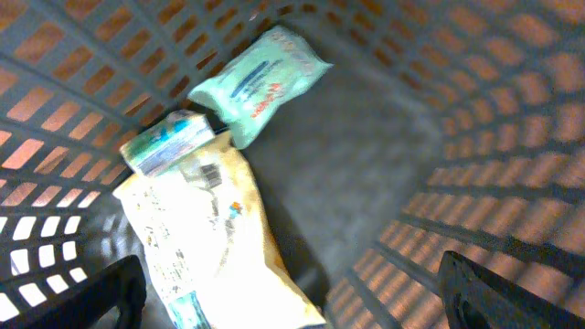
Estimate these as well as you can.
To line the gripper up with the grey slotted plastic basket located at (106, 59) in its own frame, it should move 125 millimeters to the left and 49 millimeters up.
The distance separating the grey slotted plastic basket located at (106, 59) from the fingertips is 192 millimeters.
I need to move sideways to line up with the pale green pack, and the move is 21 millimeters to the left.
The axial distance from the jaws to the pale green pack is 217 millimeters.
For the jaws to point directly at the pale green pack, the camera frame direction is up.
